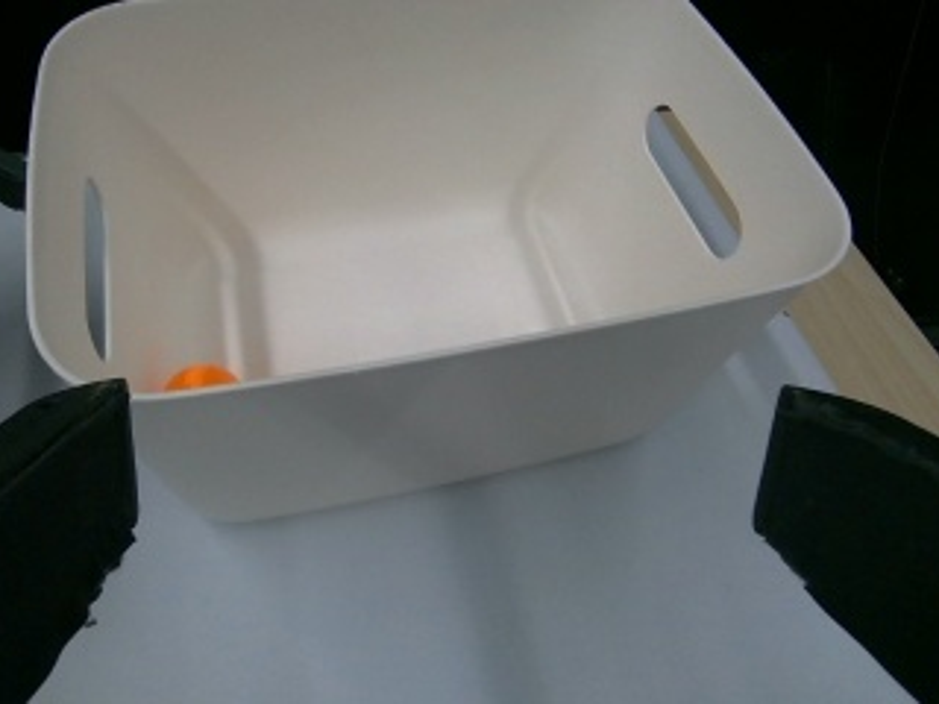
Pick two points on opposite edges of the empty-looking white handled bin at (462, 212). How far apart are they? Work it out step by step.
True size: about 25.0 cm
Opposite edges: (30, 259), (837, 259)
Apparent size = 837 - 30 = 807 px
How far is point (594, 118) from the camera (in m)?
0.335
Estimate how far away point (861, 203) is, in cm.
118.9
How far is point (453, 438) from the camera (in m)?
0.239
